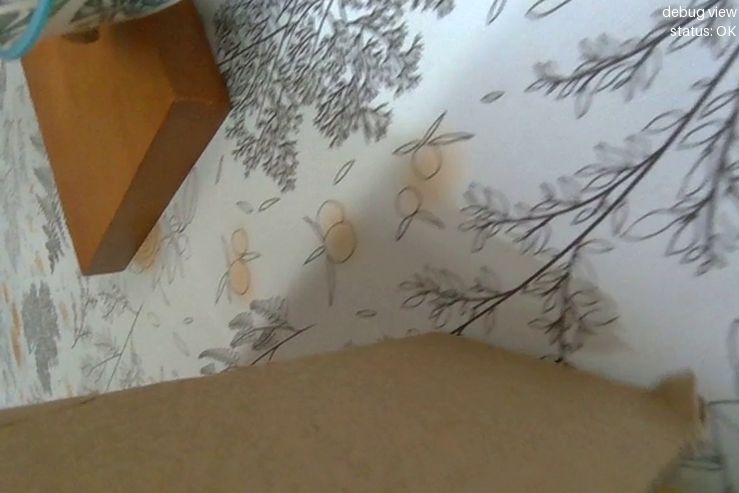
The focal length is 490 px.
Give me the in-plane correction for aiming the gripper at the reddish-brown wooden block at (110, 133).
78mm to the left and 44mm up

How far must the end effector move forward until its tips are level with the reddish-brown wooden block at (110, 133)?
99mm

